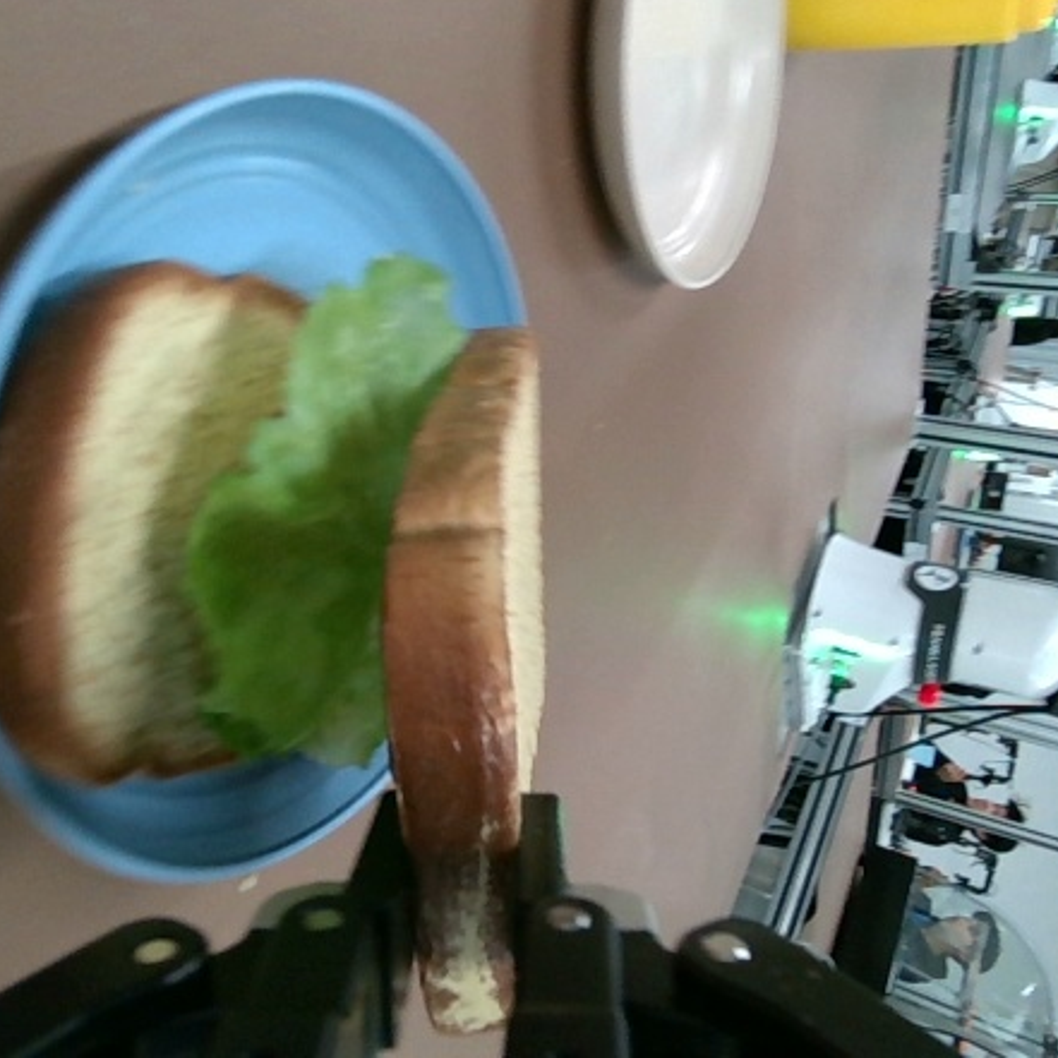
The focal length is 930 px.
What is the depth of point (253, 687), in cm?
19.2
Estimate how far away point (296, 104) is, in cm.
22.0
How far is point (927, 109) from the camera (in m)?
1.120
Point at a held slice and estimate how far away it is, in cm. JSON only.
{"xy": [471, 600], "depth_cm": 12.5}
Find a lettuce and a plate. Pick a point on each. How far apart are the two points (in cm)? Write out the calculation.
Lettuce: at (327, 507), depth: about 17.9 cm
Plate: at (231, 147), depth: about 21.3 cm
Difference across the image: about 8.8 cm
Depth difference = 21.3 - 17.9 = 3.4 cm
Distance = sqrt(difference across the image^2 + depth difference^2) = sqrt(8.8^2 + 3.4^2) = 9.4 cm
